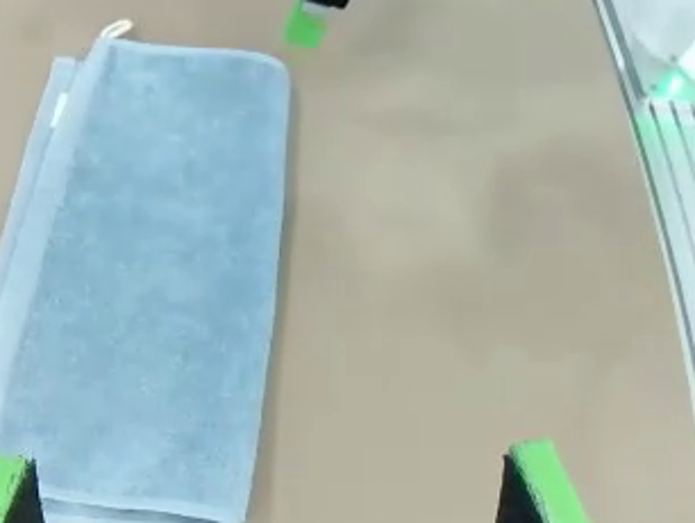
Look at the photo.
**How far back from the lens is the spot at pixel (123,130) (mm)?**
559 millimeters from the camera.

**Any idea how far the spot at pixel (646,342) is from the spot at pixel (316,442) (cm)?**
Close to 24.2 centimeters.

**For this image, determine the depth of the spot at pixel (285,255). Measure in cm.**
That's 53.5 centimeters.

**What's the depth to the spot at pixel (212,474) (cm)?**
Estimated at 45.1 centimeters.

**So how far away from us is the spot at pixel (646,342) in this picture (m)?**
Around 0.547 meters.

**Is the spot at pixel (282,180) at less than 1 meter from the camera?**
yes

